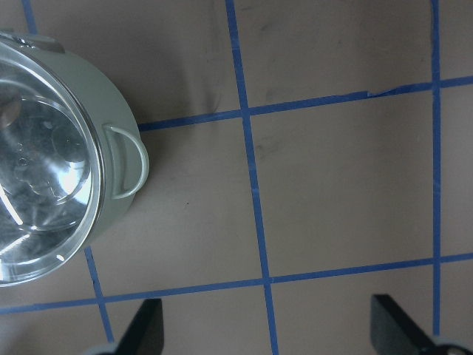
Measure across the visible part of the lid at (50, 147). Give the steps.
Physical span ≈ 19.3 cm
Endpoints: (50, 73), (50, 271)
Span in the image = 271 − 73 = 198 px
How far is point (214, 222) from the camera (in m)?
0.464
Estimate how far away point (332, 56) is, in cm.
41.1
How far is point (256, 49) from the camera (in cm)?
41.2
